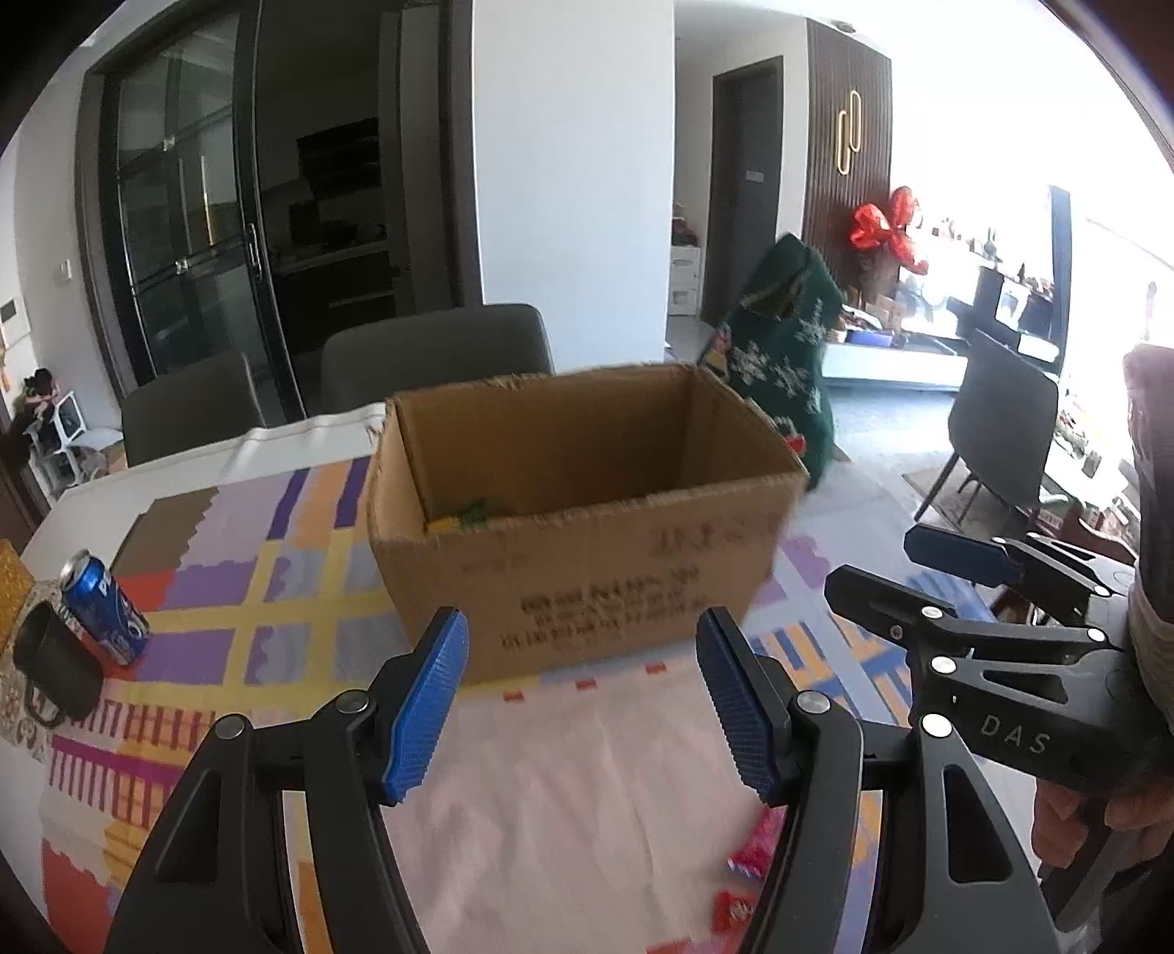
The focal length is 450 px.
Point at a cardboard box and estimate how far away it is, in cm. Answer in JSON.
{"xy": [593, 511], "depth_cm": 20.4}
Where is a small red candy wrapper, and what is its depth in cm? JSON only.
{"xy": [752, 859], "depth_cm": 17.8}
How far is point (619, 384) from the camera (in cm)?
32.9
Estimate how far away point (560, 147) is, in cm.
101.2
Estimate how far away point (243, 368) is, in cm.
63.8
